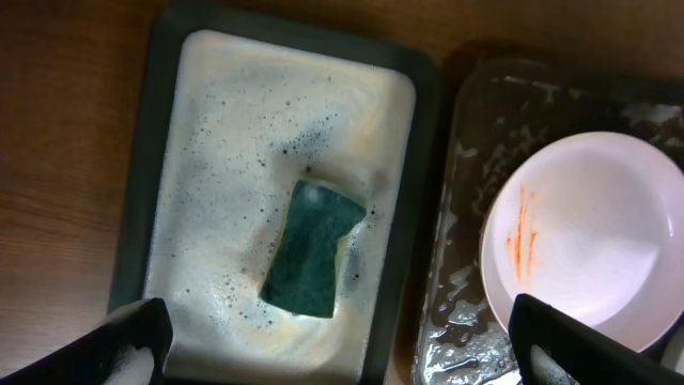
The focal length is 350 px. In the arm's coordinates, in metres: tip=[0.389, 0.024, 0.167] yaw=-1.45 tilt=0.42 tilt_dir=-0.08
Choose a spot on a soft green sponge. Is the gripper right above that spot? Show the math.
Soft green sponge: pixel (324, 214)
Where the gripper would land: (322, 234)
Gap right in the image ≈ 0.002 m
Gap up in the image ≈ 0.014 m
Image right, in the arm's axes = (cos(yaw), sin(yaw)) = (cos(-1.45), sin(-1.45)) = (0.121, -0.993)
Image up, in the arm's axes = (-sin(yaw), cos(yaw)) = (0.993, 0.121)
Move = gap right × image right + gap up × image up = 0.002 × (0.121, -0.993) + 0.014 × (0.993, 0.121) = (0.014, 0.000) m
New position = tip + move = (0.389, 0.024) + (0.014, 0.000) = (0.403, 0.024) m
Distance to move = √(0.014² + 0.000²) = 0.014 m
Lined up (within 0.02 m)? 0.014 < 0.02, so yes
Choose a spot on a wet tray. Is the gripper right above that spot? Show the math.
Wet tray: pixel (528, 102)
Where the gripper would land: (322, 234)
Gap right in the image ≈ 0.165 m
Gap up in the image ≈ 0.102 m
Image right, in the arm's axes = (cos(yaw), sin(yaw)) = (cos(-1.45), sin(-1.45)) = (0.121, -0.993)
Image up, in the arm's axes = (-sin(yaw), cos(yaw)) = (0.993, 0.121)
Move = gap right × image right + gap up × image up = 0.165 × (0.121, -0.993) + 0.102 × (0.993, 0.121) = (0.121, -0.152) m
New position = tip + move = (0.389, 0.024) + (0.121, -0.152) = (0.510, -0.128) m
Distance to move = √(0.121² + (-0.152)²) = 0.194 m
Lined up (within 0.02 m)? 0.194 ≥ 0.02, so no
